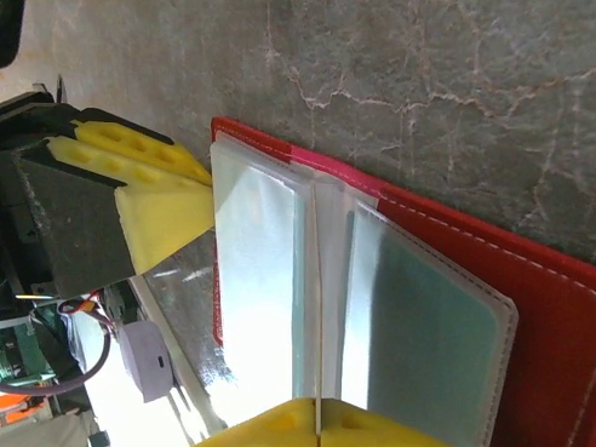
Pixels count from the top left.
[request] Depth-wise, which is further back, the point at <580, 339> or the point at <109, 153>? Reply in plain English.
[reply] Of the point at <580, 339> and the point at <109, 153>, the one farther from the camera is the point at <109, 153>.
[request] How far is the point at <580, 339> from the point at <563, 147>? Reply in plain English.
[reply] The real-world distance between the point at <580, 339> and the point at <563, 147> is approximately 3.4 cm.
[request] Which sits further from the lens, the point at <391, 168> or the point at <120, 301>? Reply in plain English.
[reply] Of the point at <120, 301> and the point at <391, 168>, the one farther from the camera is the point at <120, 301>.
[request] Is it the case that the point at <563, 147> is closer to the camera than the point at <412, 34>? Answer yes or no.
[reply] Yes.
[request] The point at <391, 168> and the point at <470, 189>: distance? Reply in plain English.
[reply] A straight line from the point at <391, 168> to the point at <470, 189> would be 2.3 cm long.
[request] Please report the distance between the lens and the point at <470, 189>. Reply in plain English.
[reply] Seen from the camera, the point at <470, 189> lies at a depth of 9.7 cm.
[request] Length of the straight line joining the point at <412, 34> and the point at <109, 153>? Reply in plain English.
[reply] The vector from the point at <412, 34> to the point at <109, 153> has a length of 12.5 cm.
